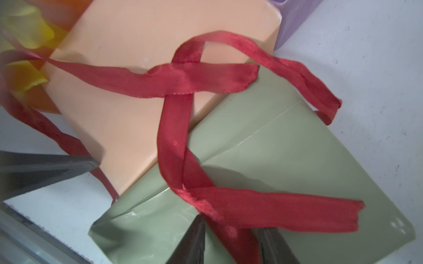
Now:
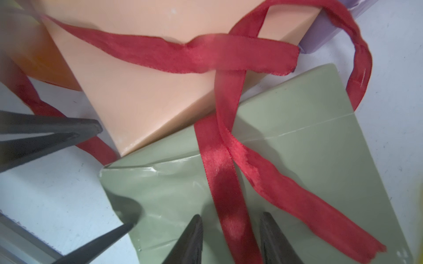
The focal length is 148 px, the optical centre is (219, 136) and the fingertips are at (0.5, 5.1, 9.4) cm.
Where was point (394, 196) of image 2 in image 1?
[401, 164]
